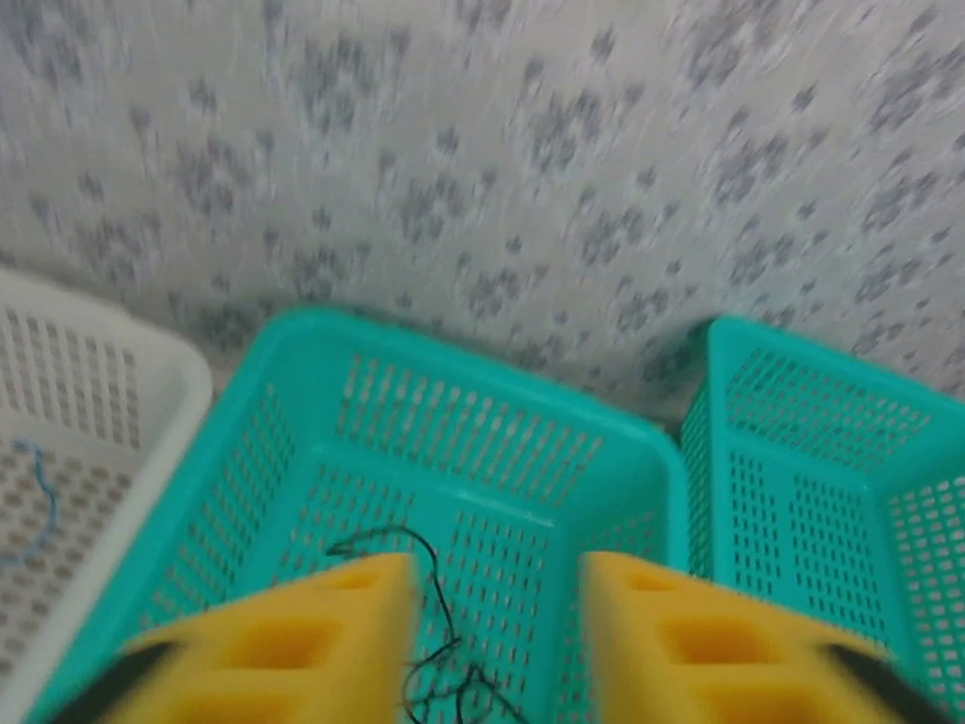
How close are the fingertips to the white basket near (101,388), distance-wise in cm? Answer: The gap is 32.7cm.
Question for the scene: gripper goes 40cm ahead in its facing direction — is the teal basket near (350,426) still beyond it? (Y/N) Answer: N
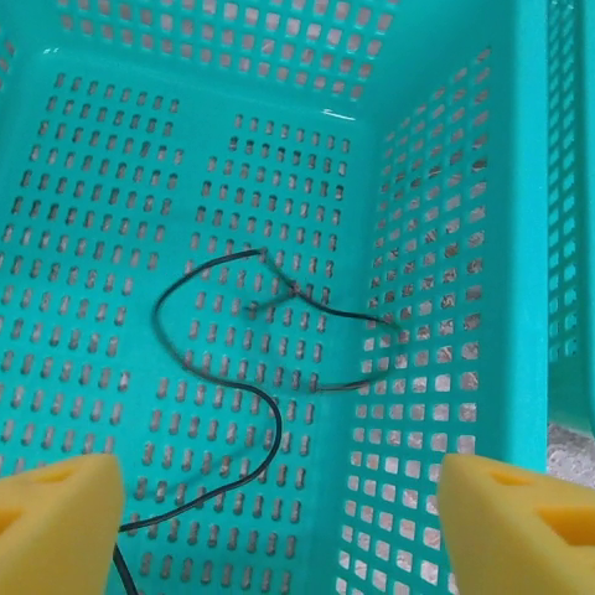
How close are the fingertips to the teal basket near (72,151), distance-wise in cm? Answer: The gap is 22.2cm.
